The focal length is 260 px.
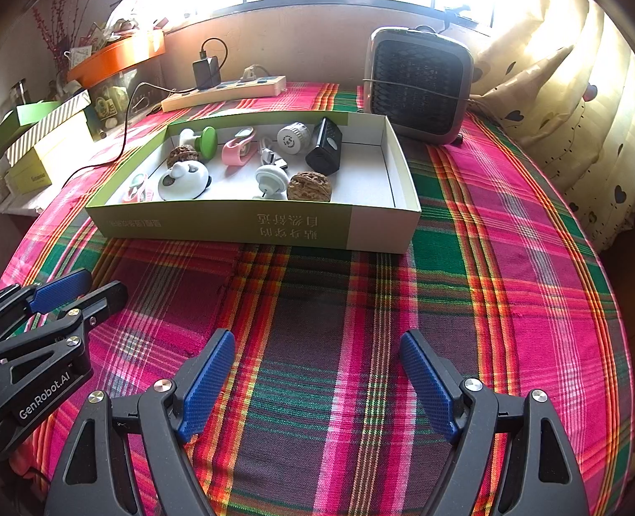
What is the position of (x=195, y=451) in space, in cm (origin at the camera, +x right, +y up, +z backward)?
(-5.5, -8.7, -8.2)

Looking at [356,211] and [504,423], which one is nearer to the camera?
[504,423]

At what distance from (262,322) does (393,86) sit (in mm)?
258

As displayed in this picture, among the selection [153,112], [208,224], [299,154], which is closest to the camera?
[208,224]

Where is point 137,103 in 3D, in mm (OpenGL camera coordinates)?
(-444, 388, -431)

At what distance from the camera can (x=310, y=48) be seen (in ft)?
1.387

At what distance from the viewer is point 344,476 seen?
0.257ft

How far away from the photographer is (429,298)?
13.3cm

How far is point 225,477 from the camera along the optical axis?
0.247 ft

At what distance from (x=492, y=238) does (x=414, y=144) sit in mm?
144

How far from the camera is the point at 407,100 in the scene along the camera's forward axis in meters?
0.223

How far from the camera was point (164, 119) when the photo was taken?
1.191 feet

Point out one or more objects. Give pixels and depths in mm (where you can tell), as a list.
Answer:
- curtain (576, 91)
- grey heater (419, 85): 206 mm
- black block (326, 147): 187 mm
- white dome gadget (183, 181): 178 mm

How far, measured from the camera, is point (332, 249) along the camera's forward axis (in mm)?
155

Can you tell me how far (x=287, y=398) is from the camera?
102mm

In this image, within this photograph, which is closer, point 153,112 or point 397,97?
point 397,97

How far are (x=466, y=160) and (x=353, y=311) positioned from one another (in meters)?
0.232

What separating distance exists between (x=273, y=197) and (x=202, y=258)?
6.6 centimetres
